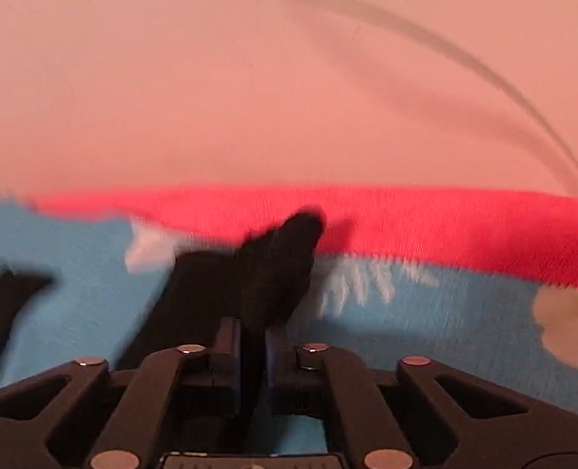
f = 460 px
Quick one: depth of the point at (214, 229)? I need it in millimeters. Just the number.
267
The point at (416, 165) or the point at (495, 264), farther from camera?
point at (416, 165)
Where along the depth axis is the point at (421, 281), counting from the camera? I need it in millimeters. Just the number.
186
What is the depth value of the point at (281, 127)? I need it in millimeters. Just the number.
288
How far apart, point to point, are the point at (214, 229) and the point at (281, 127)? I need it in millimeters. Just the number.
78
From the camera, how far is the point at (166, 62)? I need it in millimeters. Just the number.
290
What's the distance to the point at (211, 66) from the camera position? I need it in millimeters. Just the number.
276
